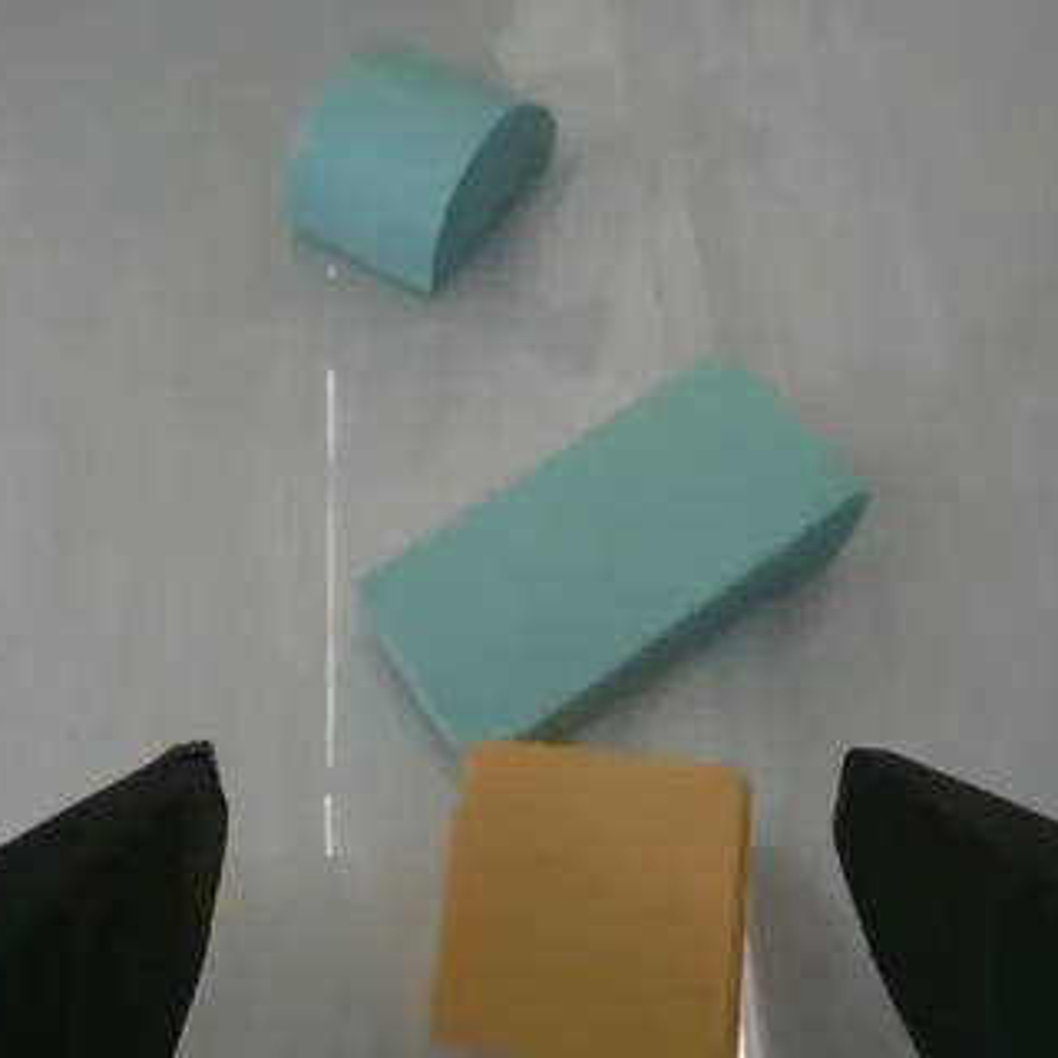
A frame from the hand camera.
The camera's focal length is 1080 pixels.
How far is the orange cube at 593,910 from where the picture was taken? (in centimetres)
About 10.3 cm.
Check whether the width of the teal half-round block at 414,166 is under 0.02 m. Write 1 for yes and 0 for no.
0
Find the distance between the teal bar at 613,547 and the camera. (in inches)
About 5.3 in.
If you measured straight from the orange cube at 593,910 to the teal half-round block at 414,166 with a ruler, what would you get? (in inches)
About 4.3 in.
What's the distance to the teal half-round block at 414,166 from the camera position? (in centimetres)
About 15.6 cm.
